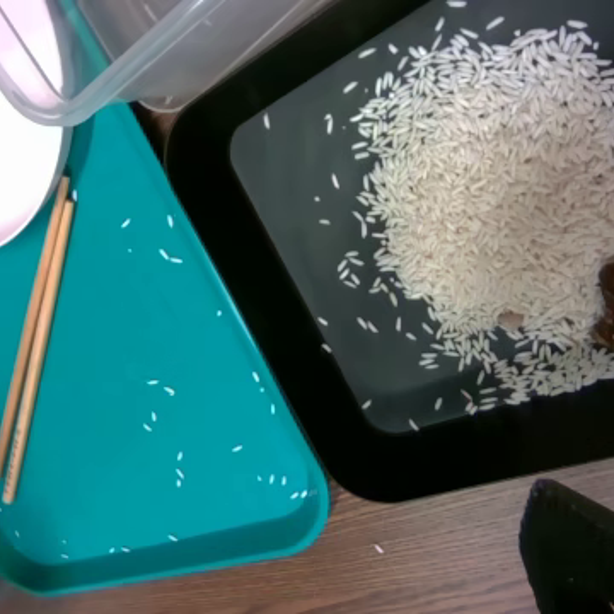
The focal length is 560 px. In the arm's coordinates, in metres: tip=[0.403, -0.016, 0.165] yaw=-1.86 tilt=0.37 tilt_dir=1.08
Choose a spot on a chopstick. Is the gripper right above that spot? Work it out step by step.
Chopstick: pixel (63, 181)
Where the gripper would land: (393, 260)
Offset right in the picture ≈ -0.171 m
Offset up in the picture ≈ 0.024 m
Picture right, in the arm's axes = (cos(yaw), sin(yaw)) = (cos(-1.86), sin(-1.86)) = (-0.285, -0.958)
Picture up, in the arm's axes = (-sin(yaw), cos(yaw)) = (0.958, -0.285)
Move = offset right × picture right + offset up × picture up = -0.171 × (-0.285, -0.958) + 0.024 × (0.958, -0.285) = (0.072, 0.157) m
Goal = tip + move = (0.403, -0.016) + (0.072, 0.157) = (0.475, 0.141) m
Length of the move = √(0.072² + 0.157²) = 0.173 m
Lined up (within 0.02 m)? 0.173 ≥ 0.02, so no
